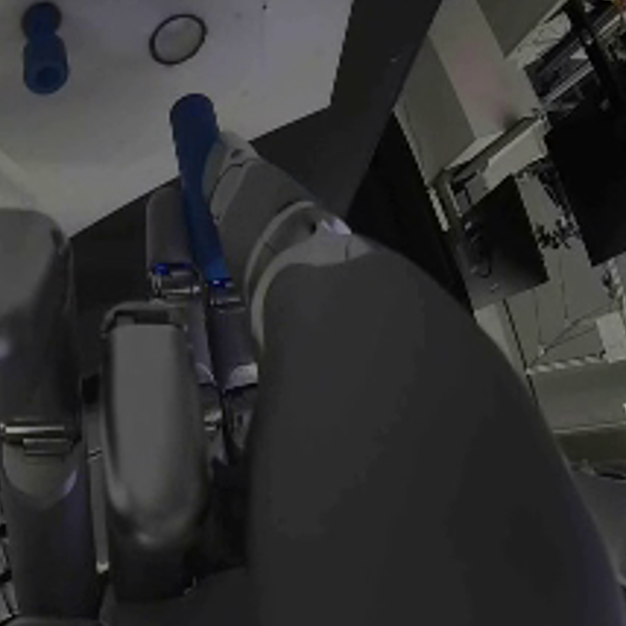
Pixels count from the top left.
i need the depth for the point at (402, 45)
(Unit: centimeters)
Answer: 22.5 centimeters
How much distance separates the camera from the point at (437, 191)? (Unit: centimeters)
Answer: 137.7 centimeters
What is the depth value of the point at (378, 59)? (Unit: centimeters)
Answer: 22.7 centimeters
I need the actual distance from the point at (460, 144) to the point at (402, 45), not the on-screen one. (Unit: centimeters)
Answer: 117.1 centimeters
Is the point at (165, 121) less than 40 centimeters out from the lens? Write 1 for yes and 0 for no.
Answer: 1
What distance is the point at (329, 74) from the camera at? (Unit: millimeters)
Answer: 214 millimeters
